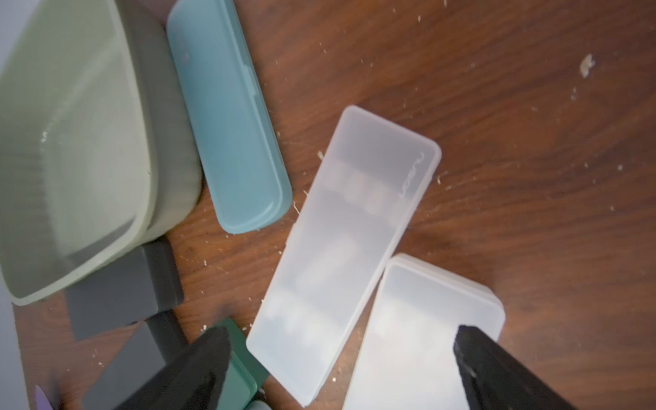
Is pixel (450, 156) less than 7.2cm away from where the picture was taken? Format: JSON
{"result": false}

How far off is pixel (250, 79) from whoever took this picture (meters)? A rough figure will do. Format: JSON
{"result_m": 0.21}

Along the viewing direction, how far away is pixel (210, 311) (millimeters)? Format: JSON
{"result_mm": 261}

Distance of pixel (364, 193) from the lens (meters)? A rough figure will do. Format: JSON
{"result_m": 0.16}

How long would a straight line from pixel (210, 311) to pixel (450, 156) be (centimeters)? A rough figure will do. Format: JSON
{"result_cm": 26}

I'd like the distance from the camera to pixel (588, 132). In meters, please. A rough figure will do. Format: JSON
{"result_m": 0.14}

